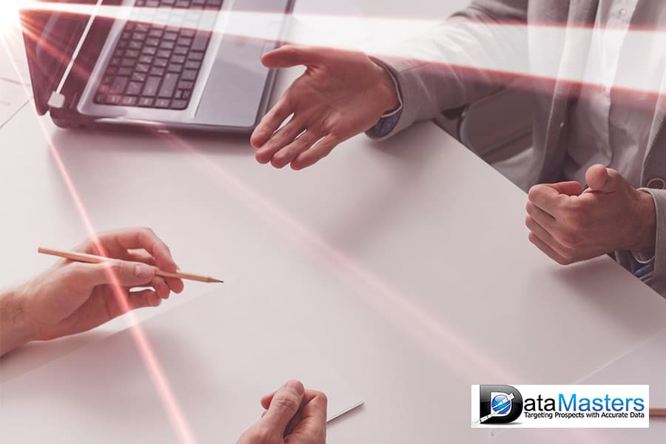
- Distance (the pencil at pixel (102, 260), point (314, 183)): 0.242 meters
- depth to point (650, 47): 1.114 meters
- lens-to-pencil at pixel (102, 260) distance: 0.961 meters
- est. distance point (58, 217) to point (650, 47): 0.631 meters
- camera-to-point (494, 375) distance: 0.917 meters
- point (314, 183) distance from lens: 1.094 meters
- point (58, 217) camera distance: 1.073 meters
